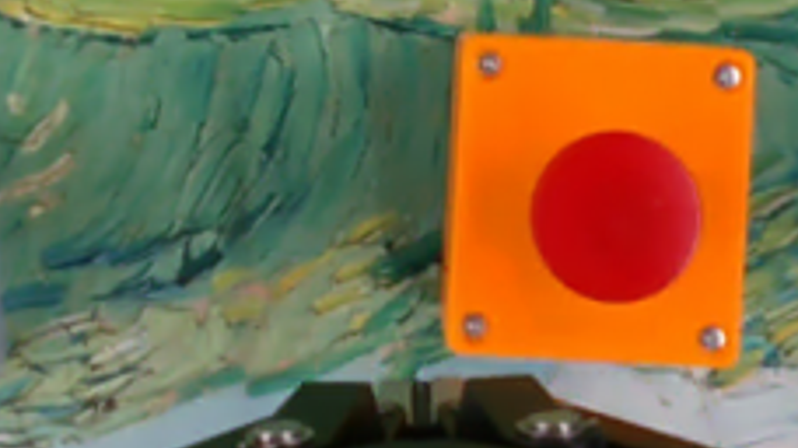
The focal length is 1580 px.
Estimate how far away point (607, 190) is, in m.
0.36
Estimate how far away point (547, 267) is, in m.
0.36
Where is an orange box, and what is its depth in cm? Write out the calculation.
Location: (565, 257)
Opposite edges: (588, 358), (608, 44)
Size in the image = √((608 - 588)² + (358 - 44)²) = 315 px
True size ≈ 7.7 cm
Depth = focal length × true size / size in the image = 1580 × 7.7 / 315 = 38.6 cm
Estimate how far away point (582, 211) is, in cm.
36.4
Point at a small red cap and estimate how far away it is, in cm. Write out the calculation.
Location: (617, 194)
Opposite edges: (616, 131), (616, 302)
Size in the image = 302 - 131 = 171 px
True size ≈ 4.0 cm
Depth = focal length × true size / size in the image = 1580 × 4.0 / 171 = 37.0 cm
